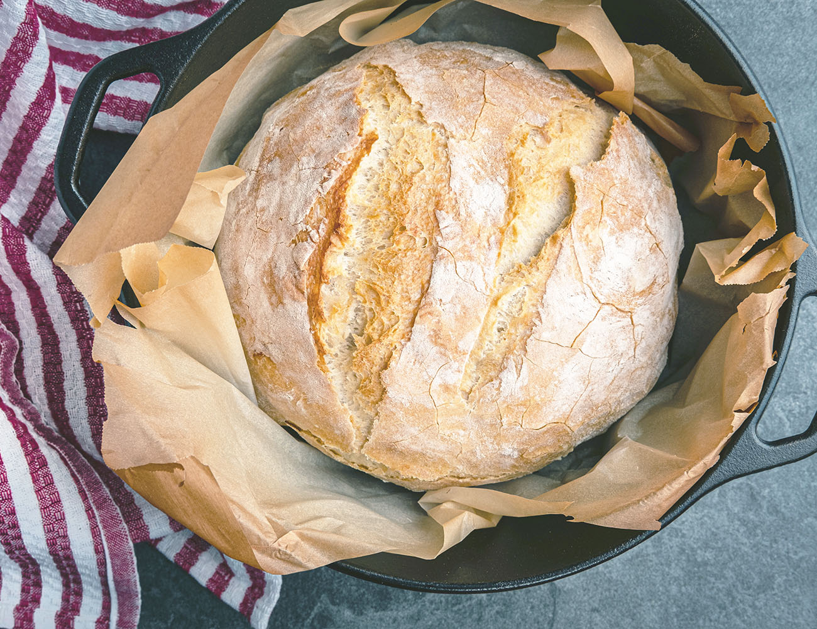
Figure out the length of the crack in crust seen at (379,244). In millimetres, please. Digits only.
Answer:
172
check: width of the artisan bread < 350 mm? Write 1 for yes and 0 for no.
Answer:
1
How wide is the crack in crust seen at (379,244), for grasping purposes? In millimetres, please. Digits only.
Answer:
50
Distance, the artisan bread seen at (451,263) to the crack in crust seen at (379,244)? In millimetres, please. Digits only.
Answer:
36
